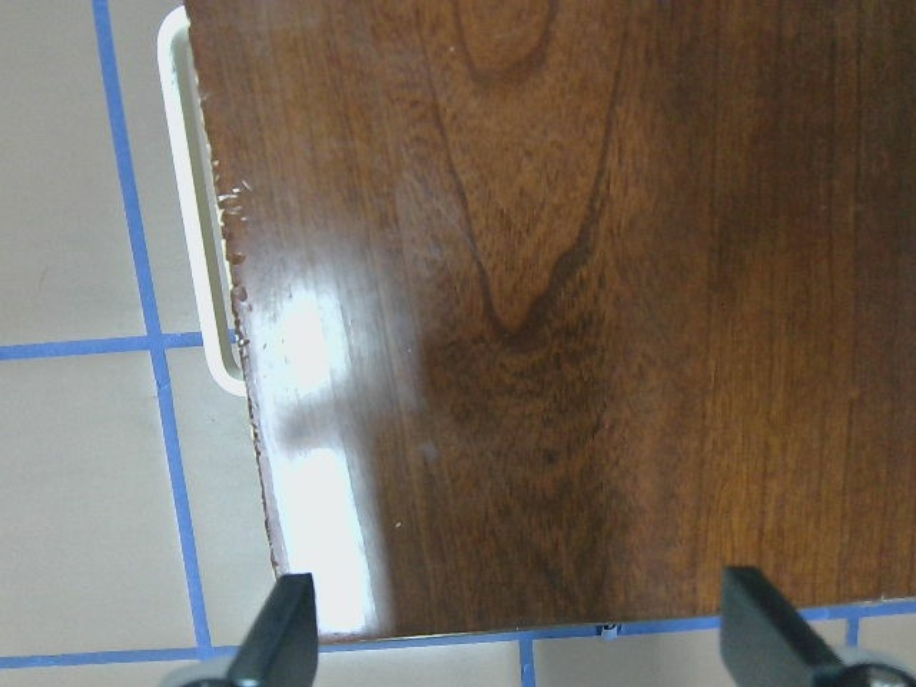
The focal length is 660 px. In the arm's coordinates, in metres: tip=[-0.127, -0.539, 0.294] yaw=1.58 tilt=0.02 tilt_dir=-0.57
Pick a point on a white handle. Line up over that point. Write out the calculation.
White handle: pixel (176, 67)
Where the gripper would land: (500, 472)
Error right in the picture ≈ -0.129 m
Error up in the picture ≈ 0.159 m
Picture right, in the arm's axes = (cos(yaw), sin(yaw)) = (cos(1.58), sin(1.58)) = (-0.009, 1.000)
Picture up, in the arm's axes = (-sin(yaw), cos(yaw)) = (-1.000, -0.009)
Move = error right × picture right + error up × picture up = -0.129 × (-0.009, 1.000) + 0.159 × (-1.000, -0.009) = (-0.158, -0.130) m
New position = tip + move = (-0.127, -0.539) + (-0.158, -0.130) = (-0.285, -0.669) m
Distance to move = √((-0.158)² + (-0.130)²) = 0.205 m
Lined up before the move (within 0.02 m)? 0.205 ≥ 0.02, so no
